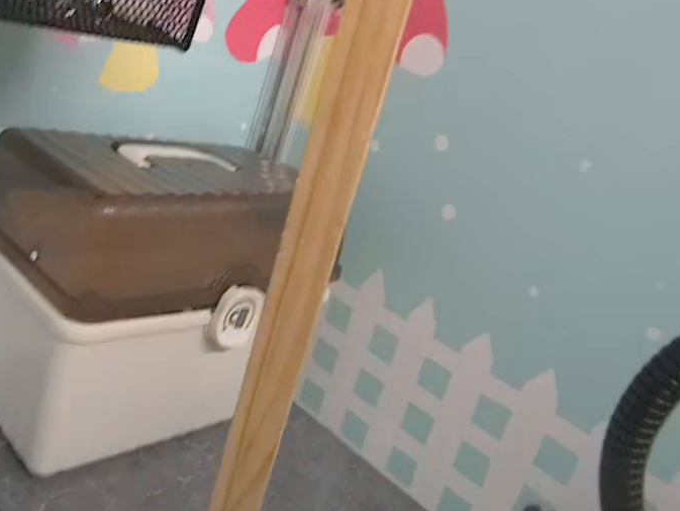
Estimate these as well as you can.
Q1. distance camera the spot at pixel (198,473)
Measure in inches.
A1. I'd say 23.7 in.

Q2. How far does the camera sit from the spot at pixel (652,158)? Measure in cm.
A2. Around 61.5 cm.

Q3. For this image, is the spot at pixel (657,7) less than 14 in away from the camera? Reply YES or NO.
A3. NO

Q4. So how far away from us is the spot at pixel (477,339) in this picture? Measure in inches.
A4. It's about 27.8 in away.

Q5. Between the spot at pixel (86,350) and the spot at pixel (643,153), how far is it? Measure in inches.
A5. approx 18.4 in

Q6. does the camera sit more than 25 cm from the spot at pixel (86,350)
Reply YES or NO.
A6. YES

